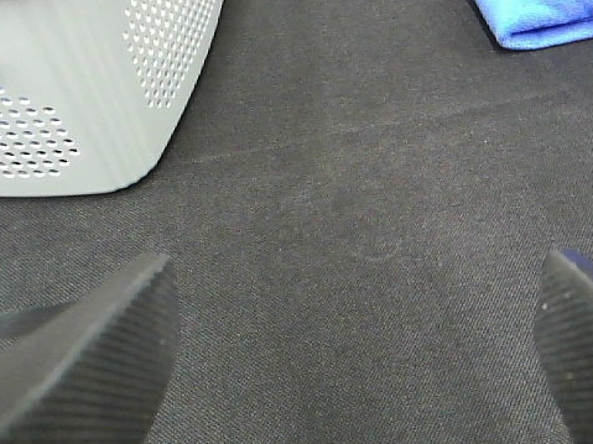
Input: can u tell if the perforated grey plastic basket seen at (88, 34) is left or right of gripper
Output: Left.
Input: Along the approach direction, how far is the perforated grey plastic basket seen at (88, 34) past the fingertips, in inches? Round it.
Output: 10 inches.
